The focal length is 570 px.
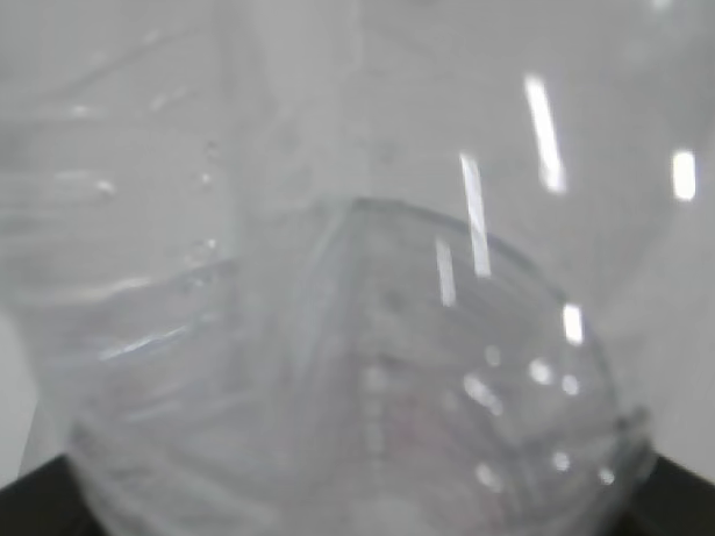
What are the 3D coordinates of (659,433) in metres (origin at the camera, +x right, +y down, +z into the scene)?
(0.190, 0.104, 0.366)

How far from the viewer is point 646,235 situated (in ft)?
1.365

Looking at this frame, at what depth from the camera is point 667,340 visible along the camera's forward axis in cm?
39.0

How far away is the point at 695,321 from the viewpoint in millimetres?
385

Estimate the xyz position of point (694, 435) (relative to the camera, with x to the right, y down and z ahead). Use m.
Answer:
(0.210, 0.104, 0.362)

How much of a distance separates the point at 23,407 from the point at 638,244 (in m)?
0.452

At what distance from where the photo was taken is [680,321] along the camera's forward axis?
0.392 meters

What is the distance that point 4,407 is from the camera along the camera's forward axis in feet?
1.272

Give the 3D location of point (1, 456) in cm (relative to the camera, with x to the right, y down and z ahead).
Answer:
(-23.8, 12.6, 38.8)

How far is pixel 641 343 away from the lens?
15.45 inches

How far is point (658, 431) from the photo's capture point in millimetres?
367

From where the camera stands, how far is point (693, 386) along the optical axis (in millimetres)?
374

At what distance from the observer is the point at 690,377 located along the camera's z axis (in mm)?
379
